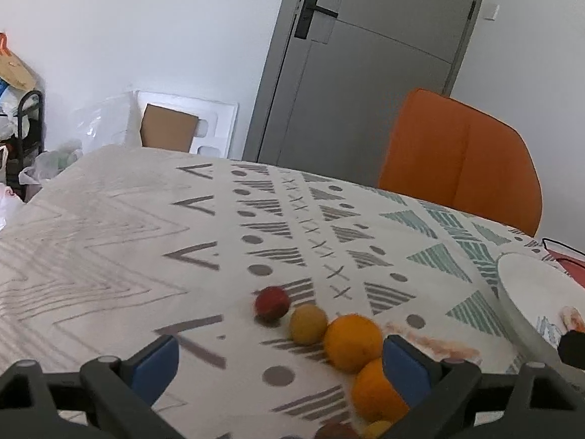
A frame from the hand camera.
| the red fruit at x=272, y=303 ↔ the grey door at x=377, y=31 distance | 159 cm |
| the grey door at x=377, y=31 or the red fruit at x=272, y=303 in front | The red fruit |
